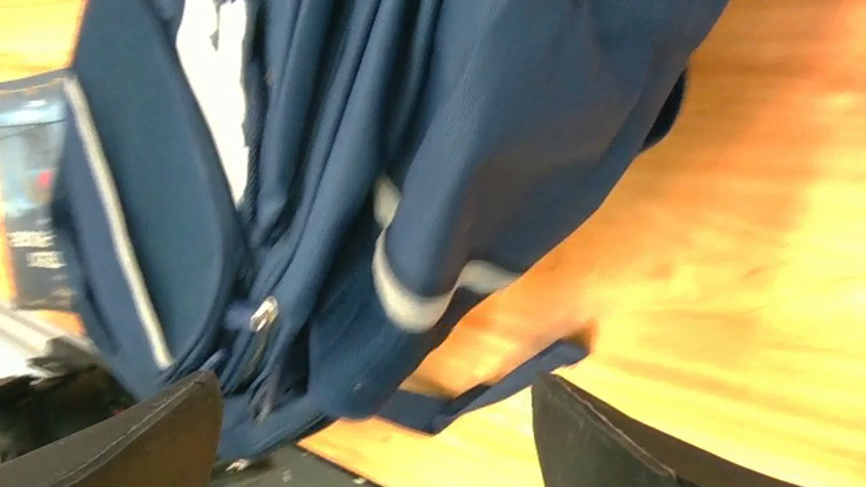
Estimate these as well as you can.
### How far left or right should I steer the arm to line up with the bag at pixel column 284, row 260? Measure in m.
Left 0.032 metres

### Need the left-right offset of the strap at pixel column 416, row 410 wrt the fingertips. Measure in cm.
Right 2.9 centimetres

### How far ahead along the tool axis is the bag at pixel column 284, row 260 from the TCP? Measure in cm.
8.8 centimetres

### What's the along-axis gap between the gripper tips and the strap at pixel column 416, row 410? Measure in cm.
8.7 centimetres

